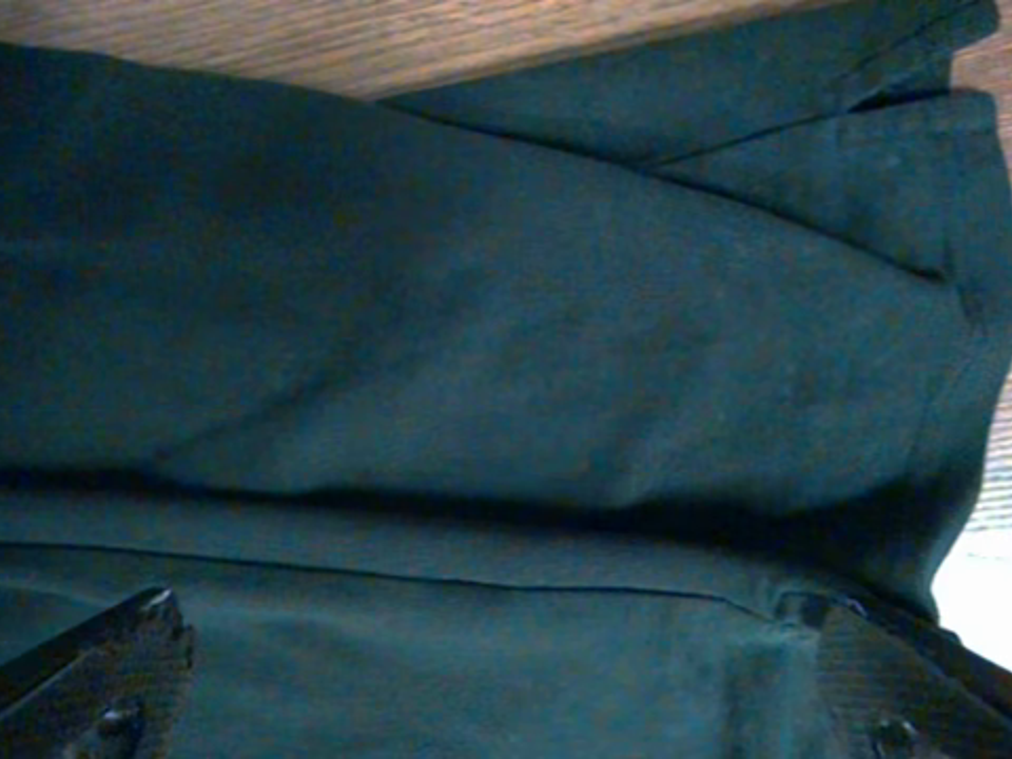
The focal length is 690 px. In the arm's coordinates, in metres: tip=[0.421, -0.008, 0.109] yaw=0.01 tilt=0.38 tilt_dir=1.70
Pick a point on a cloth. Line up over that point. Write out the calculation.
Cloth: at (490, 370)
Spot straight below the gripper: (523, 473)
Offset right in the image ~ -0.011 m
Offset up in the image ~ 0.031 m
Image right, in the arm's axes = (cos(yaw), sin(yaw)) = (cos(0.01), sin(0.01)) = (1.000, 0.010)
Image up, in the arm's axes = (-sin(yaw), cos(yaw)) = (-0.010, 1.000)
Move = offset right * image right + offset up * image up = -0.011 * (1.000, 0.010) + 0.031 * (-0.010, 1.000) = (-0.011, 0.031) m
New position = tip + move = (0.421, -0.008) + (-0.011, 0.031) = (0.410, 0.023) m
Distance to move = sqrt((-0.011)**2 + 0.031**2) = 0.033 m
Lined up before moving (within 0.02 m)? 0.033 >= 0.02, so no
